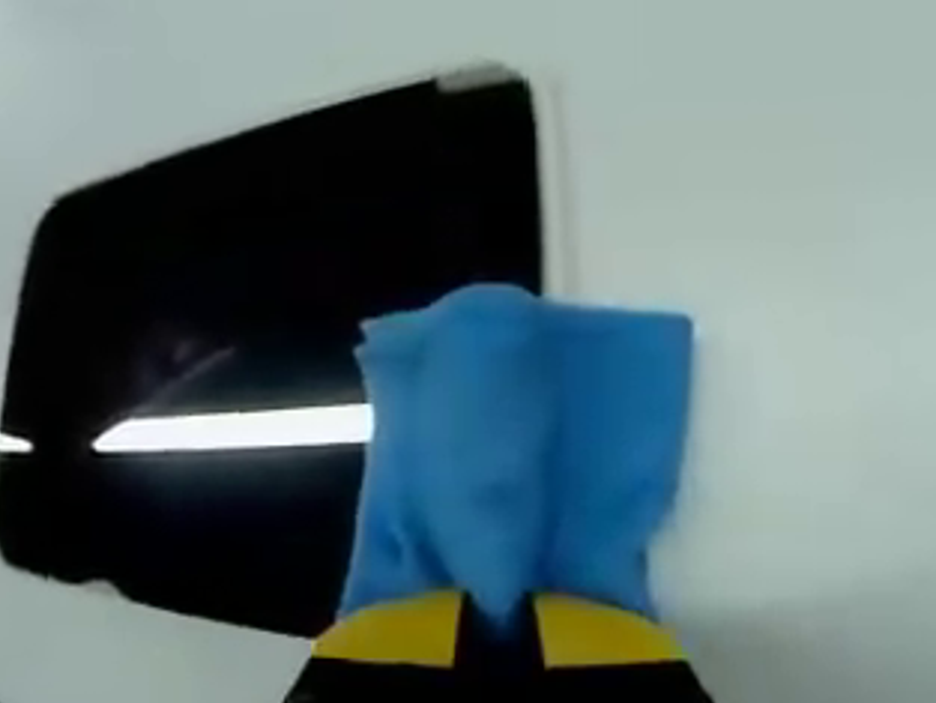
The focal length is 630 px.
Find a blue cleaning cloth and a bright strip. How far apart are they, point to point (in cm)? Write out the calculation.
Blue cleaning cloth: pixel (533, 417), depth ~ 11.4 cm
Bright strip: pixel (321, 426), depth ~ 16.2 cm
Offset across the image ~ 5.2 cm
Depth offset = 16.2 - 11.4 = 4.8 cm
Straight-line distance = sqrt(offset across the image**2 + depth offset**2) = sqrt(5.2**2 + 4.8**2) = 7.1 cm
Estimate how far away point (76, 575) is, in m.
0.177
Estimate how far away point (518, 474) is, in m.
0.111
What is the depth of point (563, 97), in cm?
17.5
